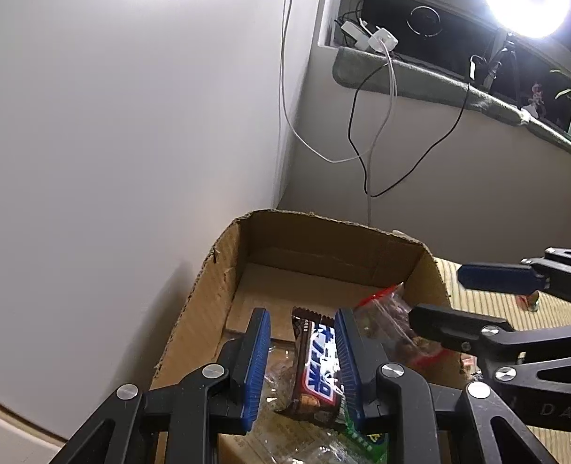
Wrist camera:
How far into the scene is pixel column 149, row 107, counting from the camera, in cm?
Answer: Depth: 13.2 cm.
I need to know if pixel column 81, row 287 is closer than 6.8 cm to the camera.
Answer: no
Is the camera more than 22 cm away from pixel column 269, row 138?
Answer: yes
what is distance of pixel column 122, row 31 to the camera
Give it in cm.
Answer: It's about 8.9 cm away.
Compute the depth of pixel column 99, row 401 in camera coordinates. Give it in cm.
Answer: It's roughly 12.3 cm from the lens.
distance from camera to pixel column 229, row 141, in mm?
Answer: About 259 mm from the camera.
